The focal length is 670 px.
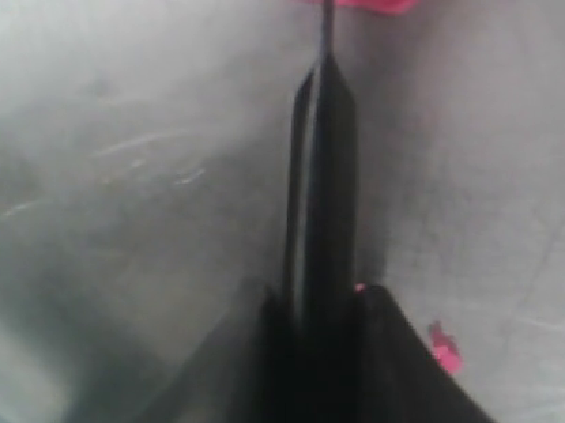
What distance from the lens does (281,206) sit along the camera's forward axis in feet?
0.41

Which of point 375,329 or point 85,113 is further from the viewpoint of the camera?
point 85,113

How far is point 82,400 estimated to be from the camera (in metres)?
0.14

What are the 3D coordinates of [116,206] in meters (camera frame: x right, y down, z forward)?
(-0.031, -0.001, 0.129)

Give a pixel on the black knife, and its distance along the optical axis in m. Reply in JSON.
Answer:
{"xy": [324, 151], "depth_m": 0.113}

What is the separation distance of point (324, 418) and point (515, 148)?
0.06m

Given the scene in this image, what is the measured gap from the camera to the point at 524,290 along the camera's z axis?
125 mm

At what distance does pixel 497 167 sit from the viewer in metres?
0.12

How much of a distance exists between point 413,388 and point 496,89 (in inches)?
2.38

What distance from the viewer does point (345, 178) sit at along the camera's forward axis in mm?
116

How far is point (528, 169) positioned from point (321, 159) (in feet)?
0.13

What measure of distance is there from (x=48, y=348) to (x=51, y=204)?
29 millimetres

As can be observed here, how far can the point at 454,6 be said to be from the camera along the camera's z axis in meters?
0.12

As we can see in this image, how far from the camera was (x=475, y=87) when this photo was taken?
0.386ft

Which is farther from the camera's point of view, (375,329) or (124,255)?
(124,255)

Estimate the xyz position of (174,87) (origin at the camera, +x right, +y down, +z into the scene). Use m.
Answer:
(-0.020, -0.023, 0.123)

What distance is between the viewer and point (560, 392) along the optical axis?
0.13 m
